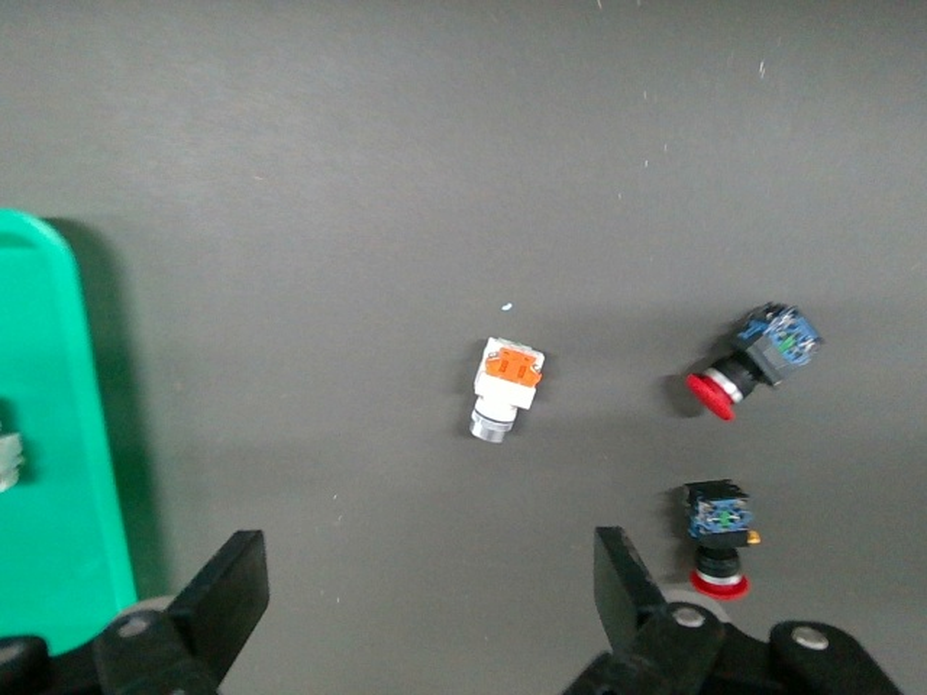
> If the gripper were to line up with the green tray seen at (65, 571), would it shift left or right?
left
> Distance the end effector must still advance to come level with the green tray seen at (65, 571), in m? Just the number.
0.243
